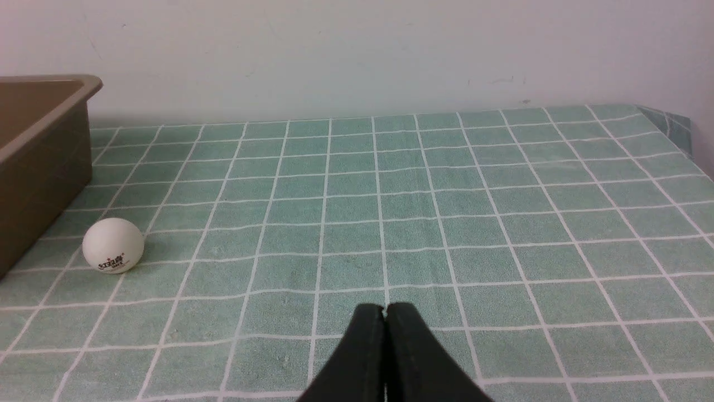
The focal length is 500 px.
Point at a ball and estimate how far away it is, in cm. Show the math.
Location: (113, 245)
Edge pixels: (107, 273), (118, 218)
Span in pixels = √((118 − 107)² + (273 − 218)²) = 56 px
Real span ≈ 3.9 cm
Distance from the camera = focal length × real span ÷ span in pixels = 500 × 3.9 ÷ 56 = 34.8 cm
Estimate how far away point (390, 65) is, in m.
0.544
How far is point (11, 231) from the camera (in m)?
0.370
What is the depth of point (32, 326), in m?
0.328
